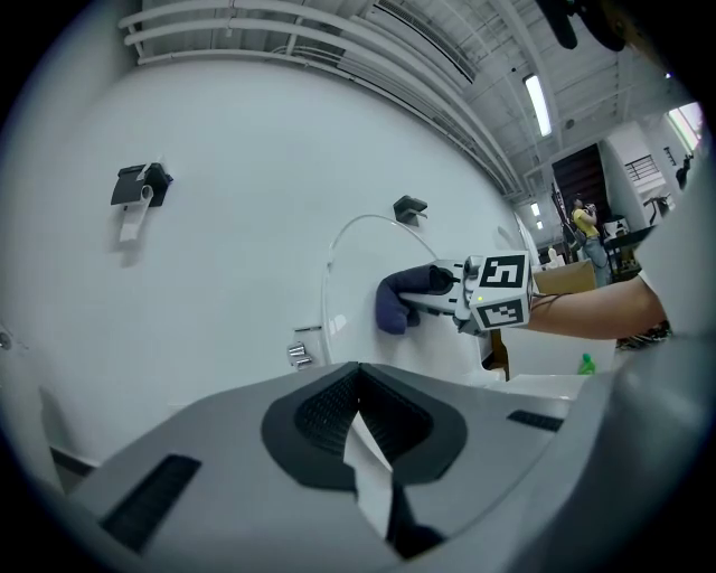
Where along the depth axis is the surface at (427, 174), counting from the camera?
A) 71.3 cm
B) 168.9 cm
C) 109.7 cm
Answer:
C
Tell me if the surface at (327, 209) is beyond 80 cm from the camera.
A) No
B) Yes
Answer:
A
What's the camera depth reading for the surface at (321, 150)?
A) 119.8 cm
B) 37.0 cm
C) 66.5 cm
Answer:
C
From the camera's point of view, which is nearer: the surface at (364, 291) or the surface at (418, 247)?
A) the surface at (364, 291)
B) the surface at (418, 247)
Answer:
A
